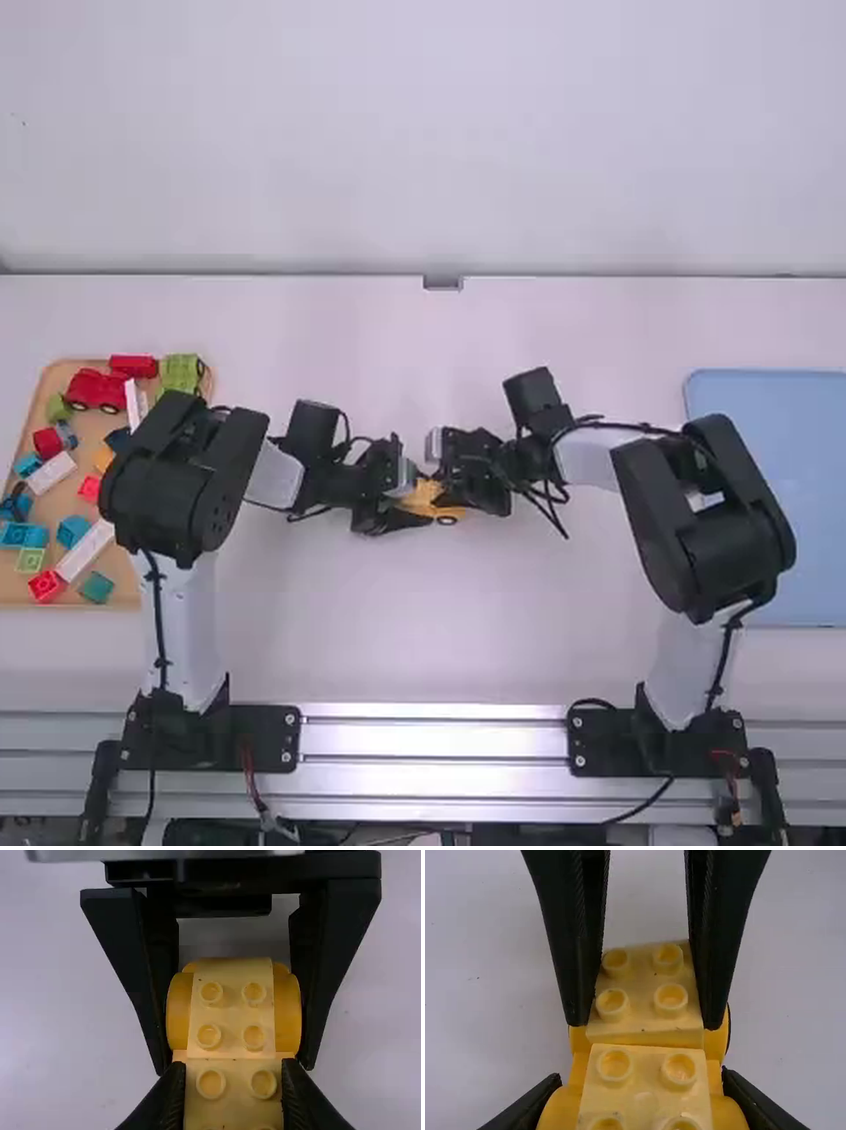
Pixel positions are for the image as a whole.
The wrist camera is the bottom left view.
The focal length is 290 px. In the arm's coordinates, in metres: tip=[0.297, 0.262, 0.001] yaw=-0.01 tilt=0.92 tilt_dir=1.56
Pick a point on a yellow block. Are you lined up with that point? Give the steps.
Yellow block: pixel (237, 1106)
Going straight down, the gripper lands at: (237, 1077)
Offset right in the image ≈ 0.000 m
Offset up in the image ≈ -0.008 m
Image right, in the arm's axes = (cos(yaw), sin(yaw)) = (cos(-0.01), sin(-0.01)) = (1.000, -0.010)
Image up, in the arm's axes = (-sin(yaw), cos(yaw)) = (0.010, 1.000)
Move = offset right × image right + offset up × image up = 0.000 × (1.000, -0.010) + (-0.008) × (0.010, 1.000) = (0.000, -0.008) m
Target = tip + move = (0.297, 0.262) + (0.000, -0.008) = (0.297, 0.254) m
Length of the move = √(0.000² + (-0.008)²) = 0.008 m
Lined up (within 0.02 m)? 0.008 < 0.02, so yes
